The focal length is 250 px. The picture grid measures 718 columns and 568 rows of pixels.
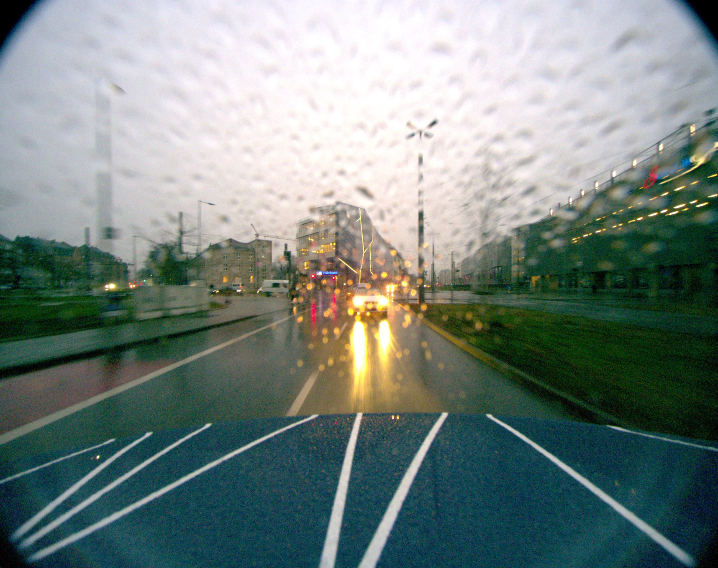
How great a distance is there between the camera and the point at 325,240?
66.5m

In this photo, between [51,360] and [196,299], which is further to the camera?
[196,299]

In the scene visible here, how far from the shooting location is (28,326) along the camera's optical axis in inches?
388

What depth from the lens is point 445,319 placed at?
1109 centimetres

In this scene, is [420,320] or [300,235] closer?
[420,320]

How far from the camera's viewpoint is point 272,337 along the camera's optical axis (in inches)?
325

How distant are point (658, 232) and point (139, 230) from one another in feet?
221

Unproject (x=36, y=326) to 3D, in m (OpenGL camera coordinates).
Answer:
(-12.88, -1.56, -10.04)

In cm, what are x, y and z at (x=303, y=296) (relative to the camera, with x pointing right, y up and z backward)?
(-648, -115, -2858)

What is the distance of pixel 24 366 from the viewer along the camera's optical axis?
17.2ft

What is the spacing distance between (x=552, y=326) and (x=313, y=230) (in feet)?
219

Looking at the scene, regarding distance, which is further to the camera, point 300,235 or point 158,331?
point 300,235

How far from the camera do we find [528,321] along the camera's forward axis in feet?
37.0

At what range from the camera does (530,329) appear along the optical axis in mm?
8762

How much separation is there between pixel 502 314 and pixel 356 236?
63.8 metres

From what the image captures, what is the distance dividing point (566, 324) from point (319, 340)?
10.1 metres

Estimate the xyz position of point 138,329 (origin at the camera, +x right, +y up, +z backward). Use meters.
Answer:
(-8.00, -1.54, -9.09)

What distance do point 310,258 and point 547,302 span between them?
5875cm

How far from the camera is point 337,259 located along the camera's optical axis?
72541 mm

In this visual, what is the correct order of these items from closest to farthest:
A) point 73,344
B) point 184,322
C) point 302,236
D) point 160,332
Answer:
point 73,344
point 160,332
point 184,322
point 302,236

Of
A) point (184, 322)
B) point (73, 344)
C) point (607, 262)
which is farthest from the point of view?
point (607, 262)

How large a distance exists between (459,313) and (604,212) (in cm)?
6879

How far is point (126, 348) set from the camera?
679 centimetres
